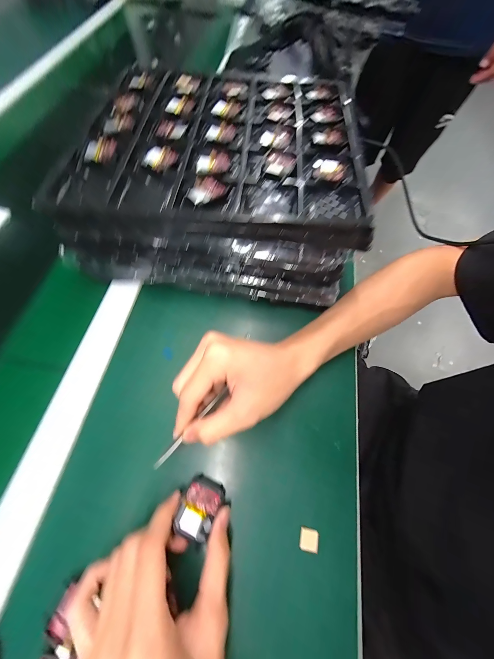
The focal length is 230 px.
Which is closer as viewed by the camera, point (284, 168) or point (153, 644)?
point (153, 644)

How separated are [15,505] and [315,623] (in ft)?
1.039

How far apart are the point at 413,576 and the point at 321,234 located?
0.441m

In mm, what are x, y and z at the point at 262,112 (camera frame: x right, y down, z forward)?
(22, -307, 324)

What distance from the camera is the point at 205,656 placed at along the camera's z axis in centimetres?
15.2

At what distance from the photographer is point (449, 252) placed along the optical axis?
290 millimetres

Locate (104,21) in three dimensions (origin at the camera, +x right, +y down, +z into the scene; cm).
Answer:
(-49.8, -107.4, 80.2)

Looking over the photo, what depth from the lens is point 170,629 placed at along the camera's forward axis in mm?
145

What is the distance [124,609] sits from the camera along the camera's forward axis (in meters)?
0.147

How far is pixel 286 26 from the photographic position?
39.8cm

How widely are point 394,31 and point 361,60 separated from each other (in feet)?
0.227

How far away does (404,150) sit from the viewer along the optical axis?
0.876 metres

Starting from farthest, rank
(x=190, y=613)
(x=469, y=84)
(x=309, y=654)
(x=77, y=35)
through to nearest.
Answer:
1. (x=77, y=35)
2. (x=469, y=84)
3. (x=309, y=654)
4. (x=190, y=613)

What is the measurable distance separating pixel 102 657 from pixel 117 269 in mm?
318

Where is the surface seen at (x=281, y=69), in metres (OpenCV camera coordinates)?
(0.065, -0.487, 0.432)

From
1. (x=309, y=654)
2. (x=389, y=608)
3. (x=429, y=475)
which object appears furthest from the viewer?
(x=389, y=608)

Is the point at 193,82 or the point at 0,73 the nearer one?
the point at 193,82

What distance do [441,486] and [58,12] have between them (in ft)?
5.218

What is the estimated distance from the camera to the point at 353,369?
11.22 inches

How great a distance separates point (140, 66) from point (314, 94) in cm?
113.7

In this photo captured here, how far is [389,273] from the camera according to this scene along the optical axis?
29.7 centimetres

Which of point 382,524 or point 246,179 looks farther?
point 382,524

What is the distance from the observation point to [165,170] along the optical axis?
26.2 centimetres
